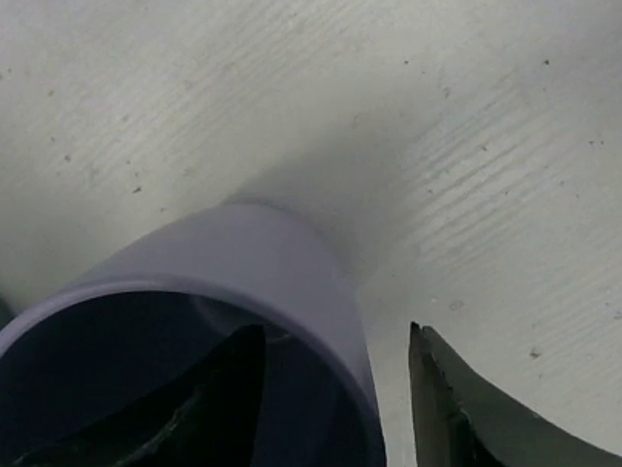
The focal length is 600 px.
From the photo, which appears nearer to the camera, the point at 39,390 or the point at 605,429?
the point at 39,390

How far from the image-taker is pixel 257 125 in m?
0.20

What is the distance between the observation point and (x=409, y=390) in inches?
8.51

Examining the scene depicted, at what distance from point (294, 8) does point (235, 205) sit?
6.4 centimetres

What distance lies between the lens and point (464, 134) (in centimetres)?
19.0

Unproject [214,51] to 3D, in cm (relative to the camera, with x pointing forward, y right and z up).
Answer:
(19.0, -2.9, 5.6)

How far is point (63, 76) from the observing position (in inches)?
7.72

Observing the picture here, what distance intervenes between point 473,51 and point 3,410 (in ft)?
0.51

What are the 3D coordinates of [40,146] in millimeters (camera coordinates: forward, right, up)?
(203, -87, 28)

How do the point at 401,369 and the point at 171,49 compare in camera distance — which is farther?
the point at 401,369

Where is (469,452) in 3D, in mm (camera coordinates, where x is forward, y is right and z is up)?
(78, 21, -30)

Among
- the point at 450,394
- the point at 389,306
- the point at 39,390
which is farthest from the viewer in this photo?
the point at 389,306

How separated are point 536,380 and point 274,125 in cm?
13.0

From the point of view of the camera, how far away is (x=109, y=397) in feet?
0.53

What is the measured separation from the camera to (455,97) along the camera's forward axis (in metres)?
0.19

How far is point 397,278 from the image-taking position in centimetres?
20.5

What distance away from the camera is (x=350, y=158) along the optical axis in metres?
0.20

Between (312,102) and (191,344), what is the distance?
90 mm

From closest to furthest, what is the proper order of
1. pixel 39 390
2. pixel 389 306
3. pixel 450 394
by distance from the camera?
pixel 450 394 < pixel 39 390 < pixel 389 306

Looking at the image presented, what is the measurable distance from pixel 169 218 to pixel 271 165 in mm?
39

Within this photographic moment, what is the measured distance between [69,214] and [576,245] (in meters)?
0.17

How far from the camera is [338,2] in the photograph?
18.3 cm
